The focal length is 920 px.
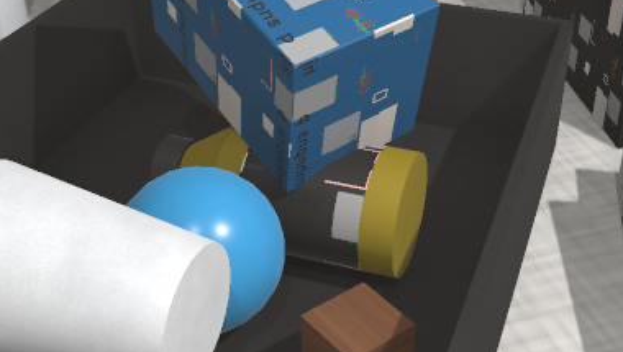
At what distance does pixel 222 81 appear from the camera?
392 mm

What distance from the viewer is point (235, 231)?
13.45 inches

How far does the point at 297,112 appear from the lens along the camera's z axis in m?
0.347

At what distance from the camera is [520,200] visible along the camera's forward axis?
34.9cm

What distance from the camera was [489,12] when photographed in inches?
18.51

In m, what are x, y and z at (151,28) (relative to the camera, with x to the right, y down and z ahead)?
(-0.095, -0.088, 0.551)

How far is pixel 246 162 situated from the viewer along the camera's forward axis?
39.5cm

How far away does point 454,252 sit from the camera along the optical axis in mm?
422

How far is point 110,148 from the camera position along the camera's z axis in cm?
50.3

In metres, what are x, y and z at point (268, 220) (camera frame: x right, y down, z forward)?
(-0.017, 0.017, 0.356)

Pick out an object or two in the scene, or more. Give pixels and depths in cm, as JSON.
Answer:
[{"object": "block", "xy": [358, 349], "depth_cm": 33.0}, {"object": "cup", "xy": [63, 284], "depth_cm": 28.1}, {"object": "box", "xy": [287, 17], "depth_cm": 34.2}]
